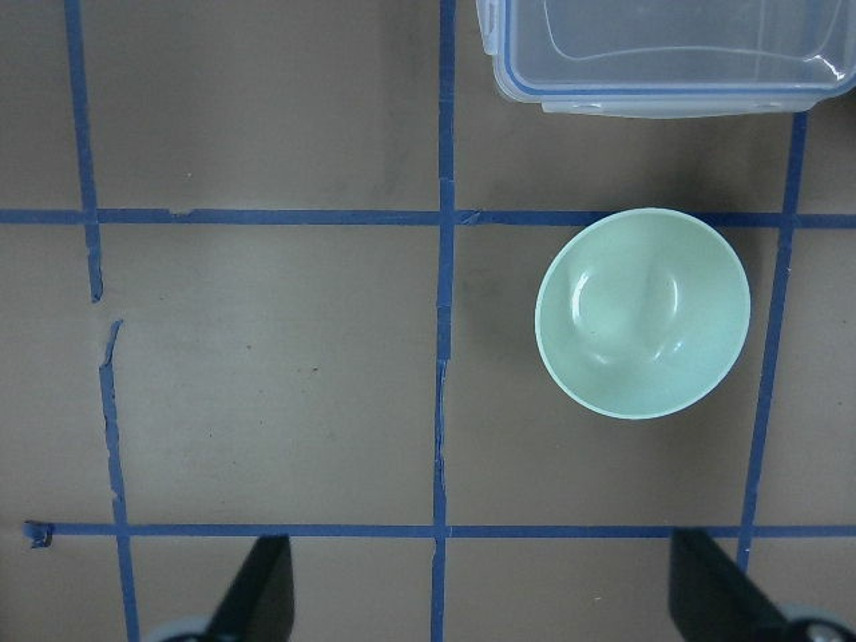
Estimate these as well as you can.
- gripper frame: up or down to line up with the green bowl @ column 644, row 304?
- up
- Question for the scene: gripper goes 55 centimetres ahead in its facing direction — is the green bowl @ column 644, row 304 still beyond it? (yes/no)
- no
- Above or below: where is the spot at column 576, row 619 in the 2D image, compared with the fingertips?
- below
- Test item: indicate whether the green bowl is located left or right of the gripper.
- right
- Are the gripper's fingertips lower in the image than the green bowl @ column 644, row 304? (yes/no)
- yes
